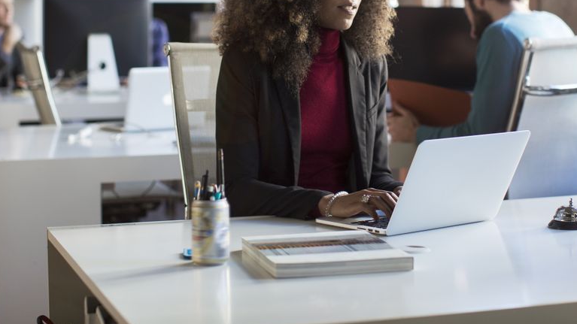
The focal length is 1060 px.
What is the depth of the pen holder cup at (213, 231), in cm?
192.2
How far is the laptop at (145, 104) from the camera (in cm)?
427.0
